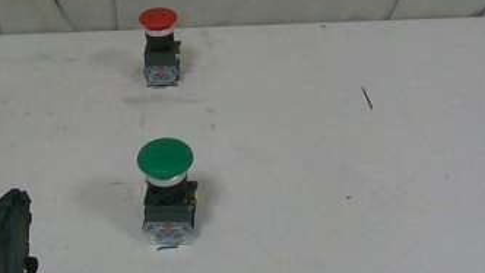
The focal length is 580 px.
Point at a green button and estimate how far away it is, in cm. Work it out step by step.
Pixel: (165, 156)
Endpoints: (141, 168), (189, 147)
Size in pixels = √((189 − 141)² + (168 − 147)²) = 52 px
True size ≈ 3.7 cm
Distance = focal length × true size ÷ size in pixels = 580 × 3.7 ÷ 52 = 41.3 cm
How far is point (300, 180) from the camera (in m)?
0.48
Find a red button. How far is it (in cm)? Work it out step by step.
Pixel: (157, 18)
Endpoints: (139, 18), (176, 18)
Size in pixels = 176 − 139 = 37 px
True size ≈ 3.6 cm
Distance = focal length × true size ÷ size in pixels = 580 × 3.6 ÷ 37 = 56.4 cm
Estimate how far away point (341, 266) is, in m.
0.41
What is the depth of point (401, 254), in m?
0.41
